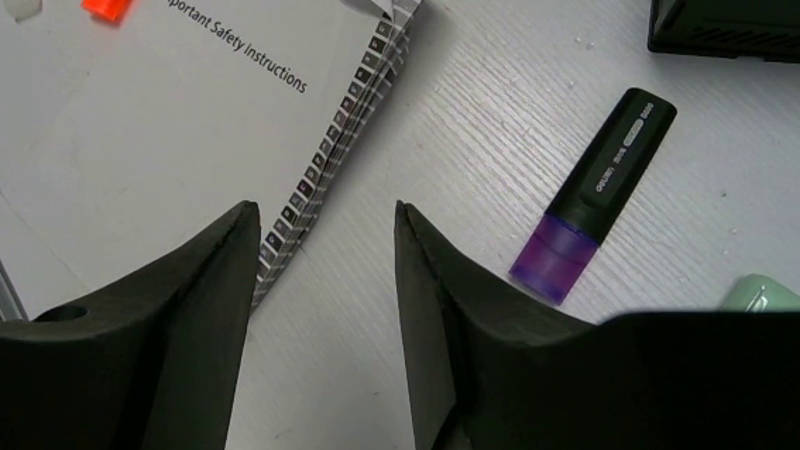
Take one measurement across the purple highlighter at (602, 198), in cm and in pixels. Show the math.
Real size ≈ 2.6 cm
Edge pixels: (570, 177), (621, 211)
Size in pixels = √((621 − 570)² + (211 − 177)²) = 61 px
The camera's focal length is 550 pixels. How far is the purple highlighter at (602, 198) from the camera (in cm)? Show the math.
Distance = focal length × real size ÷ size in pixels = 550 × 2.6 ÷ 61 = 23.4 cm
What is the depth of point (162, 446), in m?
0.074
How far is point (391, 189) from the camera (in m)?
0.285
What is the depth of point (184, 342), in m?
0.082
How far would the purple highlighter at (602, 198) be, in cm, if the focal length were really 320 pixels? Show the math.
Distance = focal length × real size ÷ size in pixels = 320 × 2.6 ÷ 61 = 13.6 cm
